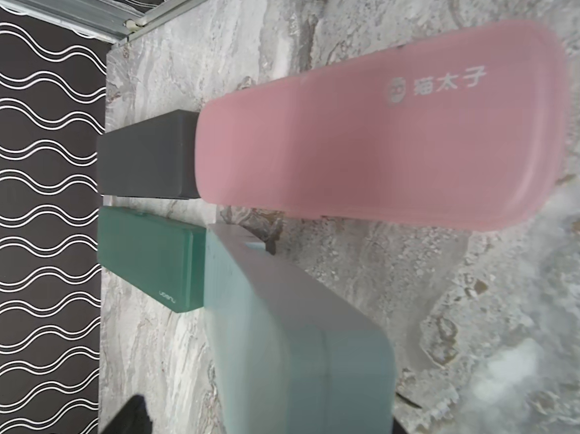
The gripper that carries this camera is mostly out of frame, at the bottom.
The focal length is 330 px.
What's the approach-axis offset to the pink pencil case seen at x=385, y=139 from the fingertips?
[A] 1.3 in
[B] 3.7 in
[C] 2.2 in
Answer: B
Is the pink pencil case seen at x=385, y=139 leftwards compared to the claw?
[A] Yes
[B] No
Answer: B
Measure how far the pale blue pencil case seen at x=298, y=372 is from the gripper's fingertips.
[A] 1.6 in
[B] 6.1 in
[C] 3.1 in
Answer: A
